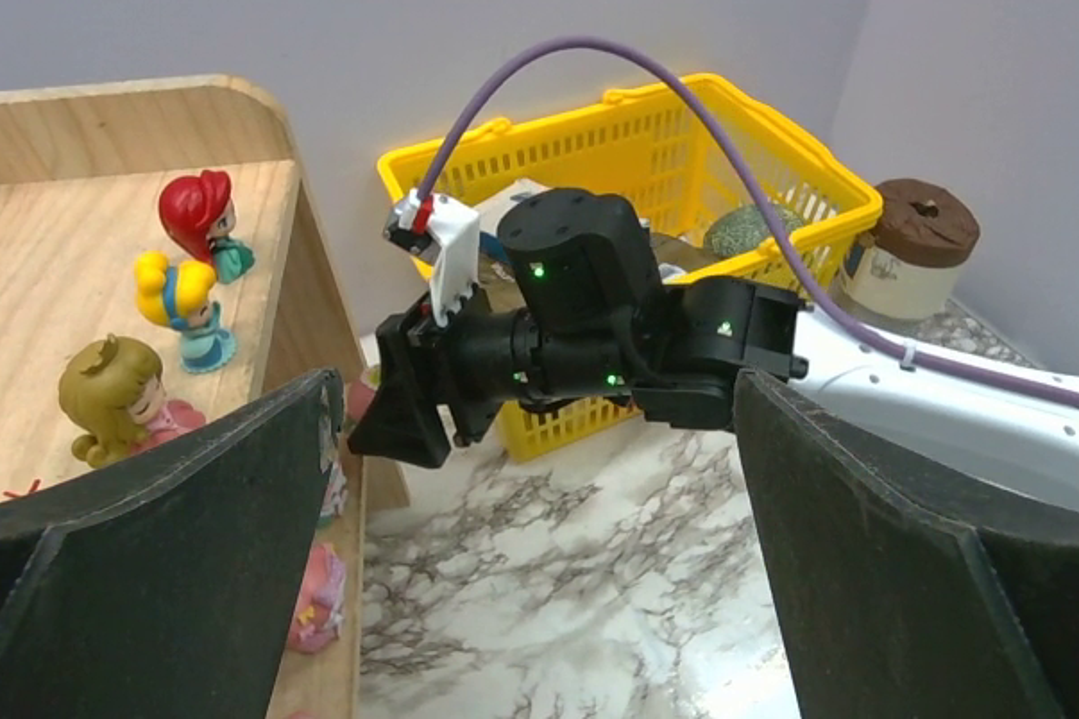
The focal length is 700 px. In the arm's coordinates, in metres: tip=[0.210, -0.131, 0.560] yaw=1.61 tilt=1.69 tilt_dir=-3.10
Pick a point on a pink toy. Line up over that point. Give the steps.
Pink toy: pixel (315, 625)
Spot straight below the gripper: below the picture
Offset right in the picture ~ -0.141 m
Offset up in the picture ~ 0.072 m
Picture right, in the arm's axes = (cos(yaw), sin(yaw)) = (cos(1.61), sin(1.61)) = (-0.039, 0.999)
Picture up, in the arm's axes = (-sin(yaw), cos(yaw)) = (-0.999, -0.039)
Move = offset right * picture right + offset up * picture up = -0.141 * (-0.039, 0.999) + 0.072 * (-0.999, -0.039) = (-0.066, -0.144) m
New position = tip + move = (0.210, -0.131) + (-0.066, -0.144) = (0.144, -0.275) m
Length of the move = sqrt((-0.066)**2 + (-0.144)**2) = 0.158 m
Lined up before moving (within 0.02 m)? 0.158 >= 0.02, so no
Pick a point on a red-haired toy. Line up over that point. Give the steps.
Red-haired toy: pixel (195, 204)
Spot straight below the gripper: below the picture
Offset right in the picture ~ -0.166 m
Offset up in the picture ~ 0.171 m
Picture right, in the arm's axes = (cos(yaw), sin(yaw)) = (cos(1.61), sin(1.61)) = (-0.039, 0.999)
Picture up, in the arm's axes = (-sin(yaw), cos(yaw)) = (-0.999, -0.039)
Move = offset right * picture right + offset up * picture up = -0.166 * (-0.039, 0.999) + 0.171 * (-0.999, -0.039) = (-0.164, -0.173) m
New position = tip + move = (0.210, -0.131) + (-0.164, -0.173) = (0.046, -0.304) m
Length of the move = sqrt((-0.164)**2 + (-0.173)**2) = 0.238 m
Lined up before moving (within 0.02 m)? 0.238 >= 0.02, so no
